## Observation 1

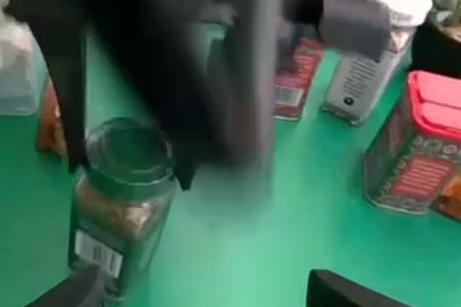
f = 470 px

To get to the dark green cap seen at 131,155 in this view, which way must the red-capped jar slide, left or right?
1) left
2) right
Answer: 1)
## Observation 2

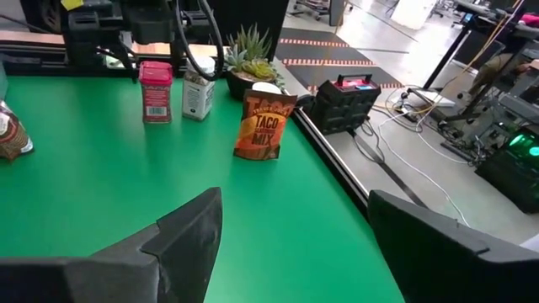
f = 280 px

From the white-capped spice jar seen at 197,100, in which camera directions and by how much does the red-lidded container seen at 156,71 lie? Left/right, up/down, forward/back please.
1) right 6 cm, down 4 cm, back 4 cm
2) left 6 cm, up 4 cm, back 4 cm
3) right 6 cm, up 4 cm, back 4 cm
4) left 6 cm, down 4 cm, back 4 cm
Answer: 2)
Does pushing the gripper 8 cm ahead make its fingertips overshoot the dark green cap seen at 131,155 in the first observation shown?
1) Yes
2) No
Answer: 2)
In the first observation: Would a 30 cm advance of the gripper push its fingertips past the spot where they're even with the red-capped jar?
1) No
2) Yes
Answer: 2)
